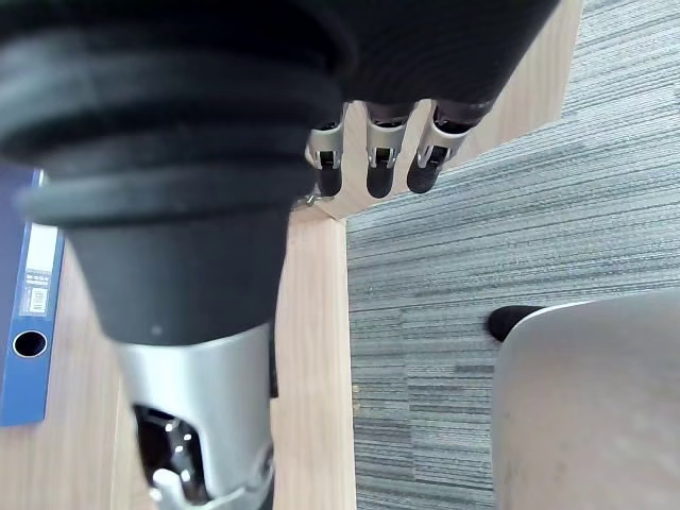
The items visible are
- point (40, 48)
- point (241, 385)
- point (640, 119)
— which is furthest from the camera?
point (640, 119)

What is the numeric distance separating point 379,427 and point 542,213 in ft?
1.57

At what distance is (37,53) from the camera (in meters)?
0.04

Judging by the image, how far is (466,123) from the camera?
117mm

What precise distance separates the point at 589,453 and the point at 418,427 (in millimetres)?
482

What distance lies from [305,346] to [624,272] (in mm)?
540

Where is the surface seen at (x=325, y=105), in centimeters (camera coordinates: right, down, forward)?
(-0.1, -3.0, 5.8)

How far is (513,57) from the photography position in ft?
0.24

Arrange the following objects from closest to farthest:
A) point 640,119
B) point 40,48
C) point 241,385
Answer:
1. point 40,48
2. point 241,385
3. point 640,119

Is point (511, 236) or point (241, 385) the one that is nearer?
point (241, 385)

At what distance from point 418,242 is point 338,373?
30.0cm

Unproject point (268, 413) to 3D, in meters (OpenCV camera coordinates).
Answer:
(-0.014, 0.031, 0.069)

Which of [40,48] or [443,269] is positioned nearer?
[40,48]

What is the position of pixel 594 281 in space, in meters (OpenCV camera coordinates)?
(0.401, 0.019, 0.484)

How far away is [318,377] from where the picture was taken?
2.034 ft

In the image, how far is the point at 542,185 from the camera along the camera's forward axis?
54.0cm

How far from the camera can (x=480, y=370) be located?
1.765ft

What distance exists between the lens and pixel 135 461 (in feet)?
0.87

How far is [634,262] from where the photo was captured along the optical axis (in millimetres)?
463

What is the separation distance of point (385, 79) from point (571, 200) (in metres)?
0.59

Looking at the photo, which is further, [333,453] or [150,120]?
[333,453]

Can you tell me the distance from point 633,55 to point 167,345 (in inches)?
30.73

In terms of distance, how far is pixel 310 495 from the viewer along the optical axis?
1.918 ft
